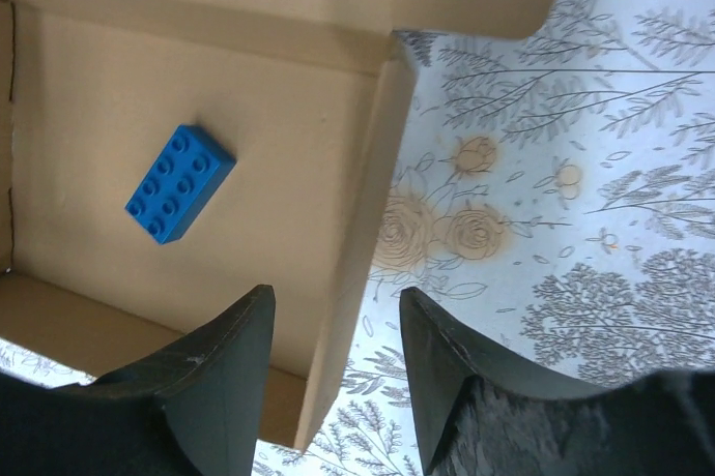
Straight-line range from the fingertips to the box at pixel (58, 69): 24.9 cm.
The camera is separated from the small blue brick by 24.0 cm.
To line the gripper up with the small blue brick, it needs to move 7.8 cm left.
